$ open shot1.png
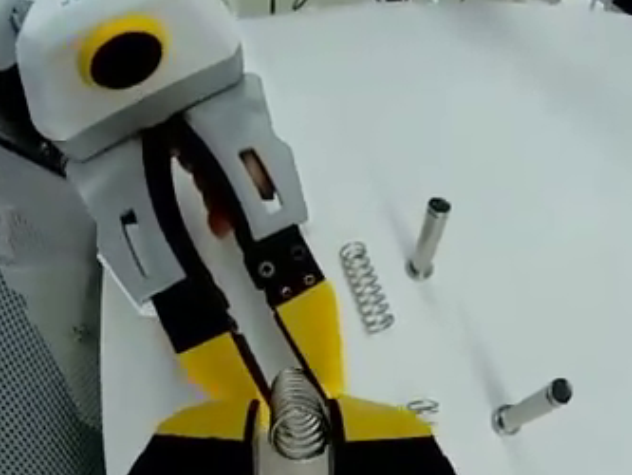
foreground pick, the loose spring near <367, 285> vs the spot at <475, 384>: the spot at <475, 384>
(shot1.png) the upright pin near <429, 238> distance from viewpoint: 20.2 centimeters
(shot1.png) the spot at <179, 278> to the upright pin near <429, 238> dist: 12.7 centimeters
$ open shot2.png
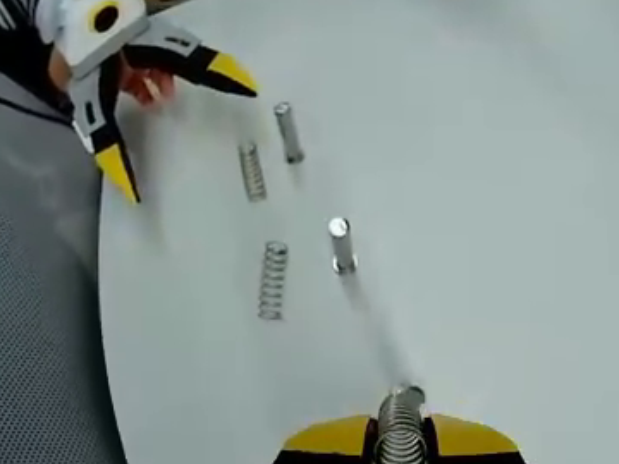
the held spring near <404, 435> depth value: 10.2 centimeters
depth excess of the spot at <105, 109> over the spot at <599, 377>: 6.1 centimeters
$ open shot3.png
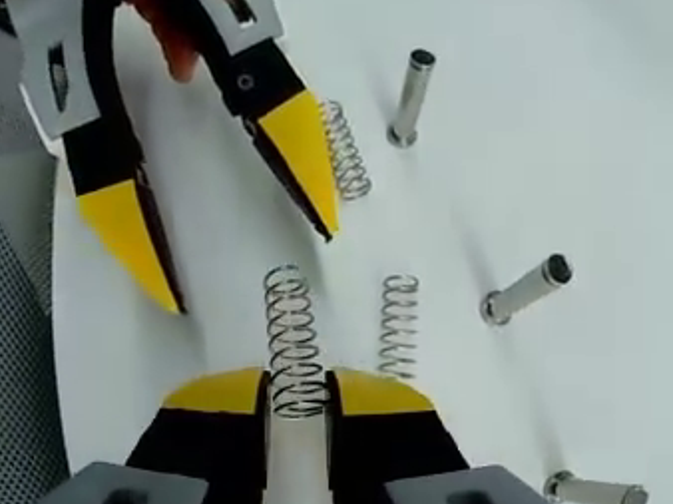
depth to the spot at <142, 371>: 16.7 centimeters
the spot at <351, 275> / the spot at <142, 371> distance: 10.3 centimeters
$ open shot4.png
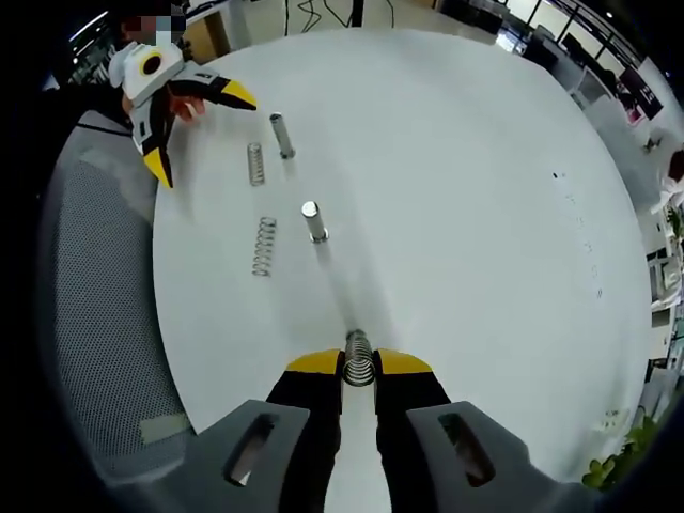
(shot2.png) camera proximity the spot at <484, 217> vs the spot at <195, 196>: the spot at <484, 217>
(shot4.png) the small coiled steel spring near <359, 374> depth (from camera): 10.2 centimeters
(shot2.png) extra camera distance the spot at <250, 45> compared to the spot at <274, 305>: 14.4 centimeters
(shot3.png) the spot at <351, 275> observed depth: 19.1 centimeters
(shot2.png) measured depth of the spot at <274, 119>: 32.3 centimeters
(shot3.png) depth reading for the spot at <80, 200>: 11.5 centimeters
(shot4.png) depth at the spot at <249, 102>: 17.8 centimeters
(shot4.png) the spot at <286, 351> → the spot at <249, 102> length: 24.5 centimeters
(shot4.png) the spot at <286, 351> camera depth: 17.4 centimeters
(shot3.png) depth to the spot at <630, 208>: 21.6 centimeters
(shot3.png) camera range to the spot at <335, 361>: 17.6 centimeters
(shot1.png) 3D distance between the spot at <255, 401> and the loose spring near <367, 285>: 13.0 centimeters
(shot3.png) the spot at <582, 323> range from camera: 18.8 centimeters
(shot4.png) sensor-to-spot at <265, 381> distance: 16.6 centimeters
